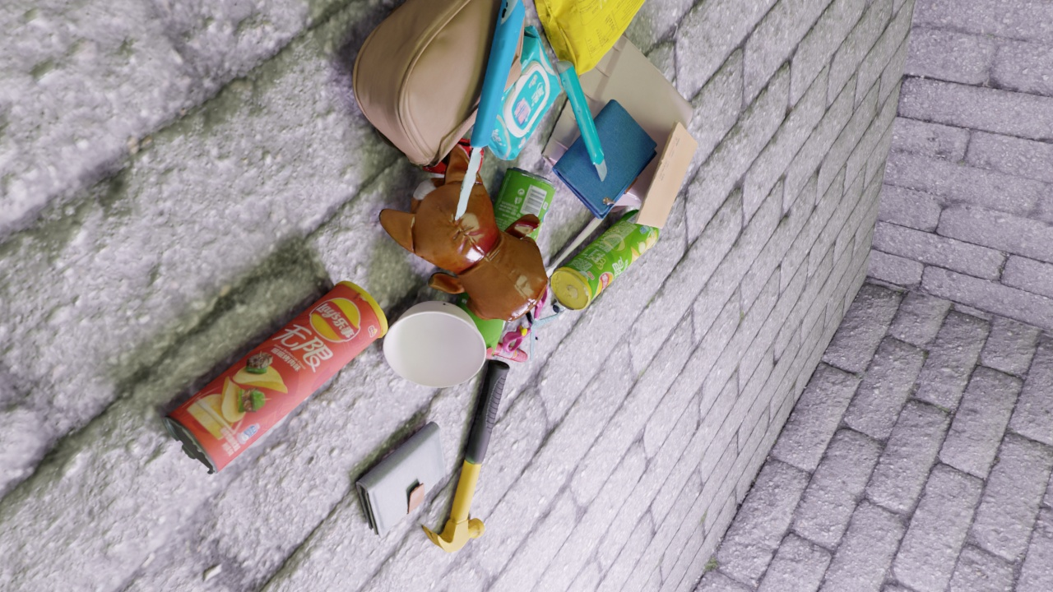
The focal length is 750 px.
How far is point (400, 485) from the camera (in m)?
0.959
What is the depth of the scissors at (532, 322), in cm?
109.6
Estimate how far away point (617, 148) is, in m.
1.014
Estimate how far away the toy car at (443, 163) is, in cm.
85.0
